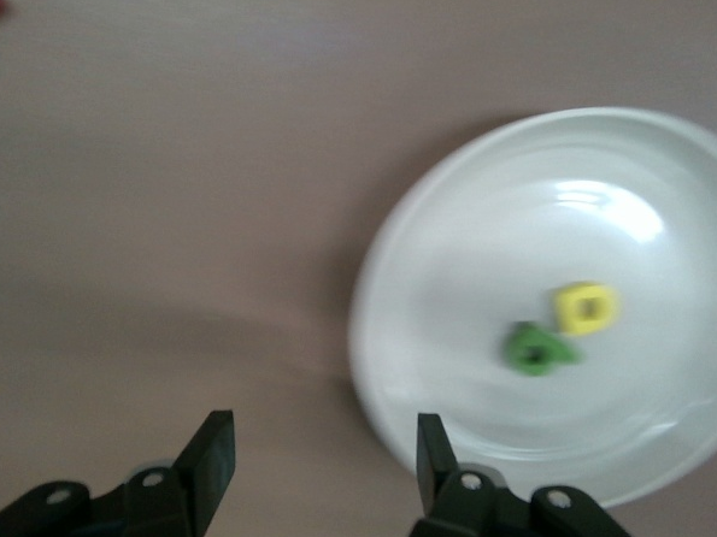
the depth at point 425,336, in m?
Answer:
0.231
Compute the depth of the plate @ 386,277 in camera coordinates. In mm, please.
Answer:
208
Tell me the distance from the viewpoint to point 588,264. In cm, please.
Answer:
22.5
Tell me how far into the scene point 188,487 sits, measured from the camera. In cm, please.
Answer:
11.8
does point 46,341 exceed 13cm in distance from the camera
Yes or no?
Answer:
Yes.
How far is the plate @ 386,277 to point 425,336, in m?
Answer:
0.043
